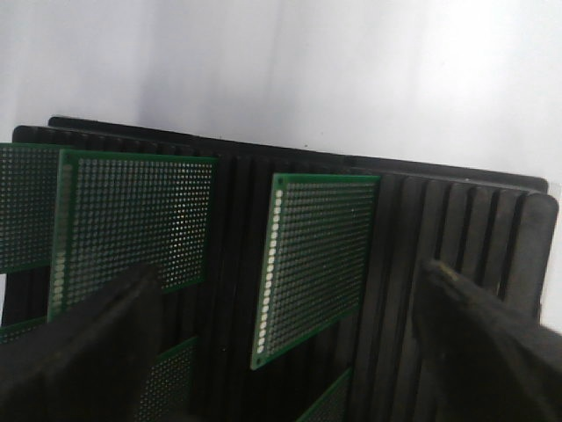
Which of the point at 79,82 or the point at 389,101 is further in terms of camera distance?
the point at 79,82

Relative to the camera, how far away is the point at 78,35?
0.855 feet

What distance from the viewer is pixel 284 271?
0.449 feet

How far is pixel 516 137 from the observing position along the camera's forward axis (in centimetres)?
21.1

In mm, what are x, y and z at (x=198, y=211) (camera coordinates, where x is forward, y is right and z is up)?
(199, -38, -9)

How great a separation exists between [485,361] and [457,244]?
11.0 centimetres

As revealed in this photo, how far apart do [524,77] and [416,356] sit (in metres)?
0.142

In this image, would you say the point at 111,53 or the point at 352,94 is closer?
the point at 352,94

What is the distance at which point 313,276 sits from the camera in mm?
153

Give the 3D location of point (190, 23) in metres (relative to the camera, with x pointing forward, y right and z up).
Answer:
(0.246, -0.052, 0.096)

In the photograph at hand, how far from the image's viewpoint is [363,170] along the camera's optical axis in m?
0.193

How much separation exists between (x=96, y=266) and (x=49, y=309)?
0.77 inches

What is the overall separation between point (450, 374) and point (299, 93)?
170 millimetres

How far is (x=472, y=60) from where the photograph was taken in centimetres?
21.6

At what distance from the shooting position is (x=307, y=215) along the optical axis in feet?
0.473

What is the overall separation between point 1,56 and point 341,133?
21.8 centimetres

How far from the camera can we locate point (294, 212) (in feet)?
0.447

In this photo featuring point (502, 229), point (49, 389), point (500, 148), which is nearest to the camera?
point (49, 389)

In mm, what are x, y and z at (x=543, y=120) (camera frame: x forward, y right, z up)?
(209, 125, 34)

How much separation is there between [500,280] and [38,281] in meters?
0.223

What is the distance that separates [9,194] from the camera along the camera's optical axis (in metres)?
0.195

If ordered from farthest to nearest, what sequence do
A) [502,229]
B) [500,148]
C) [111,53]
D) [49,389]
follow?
1. [111,53]
2. [500,148]
3. [502,229]
4. [49,389]

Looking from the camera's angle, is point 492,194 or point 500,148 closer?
point 492,194
